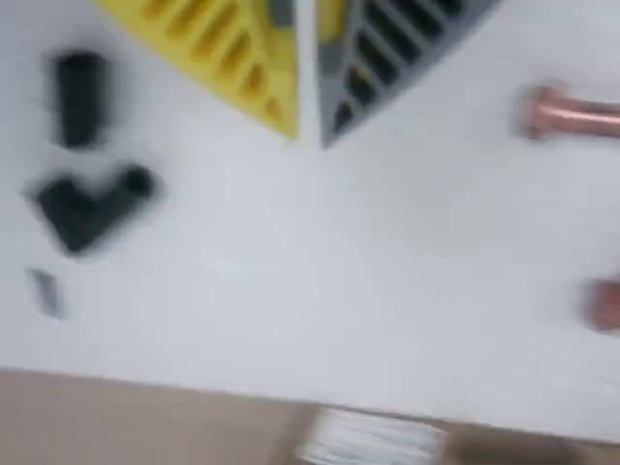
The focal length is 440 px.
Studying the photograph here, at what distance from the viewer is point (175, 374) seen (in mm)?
272

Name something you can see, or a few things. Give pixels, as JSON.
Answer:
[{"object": "sleeves", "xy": [87, 203]}]

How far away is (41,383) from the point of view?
25.0cm
